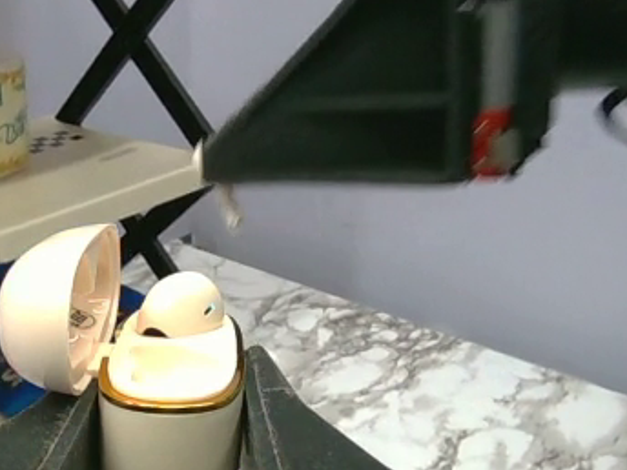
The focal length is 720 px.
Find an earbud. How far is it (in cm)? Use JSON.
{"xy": [186, 303], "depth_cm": 12.9}
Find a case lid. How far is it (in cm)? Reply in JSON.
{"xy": [61, 288], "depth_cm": 10.6}
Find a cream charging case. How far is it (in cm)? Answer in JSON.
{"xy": [170, 392], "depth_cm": 10.5}
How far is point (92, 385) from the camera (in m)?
0.12
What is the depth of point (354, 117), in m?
0.21
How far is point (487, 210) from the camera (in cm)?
77.7
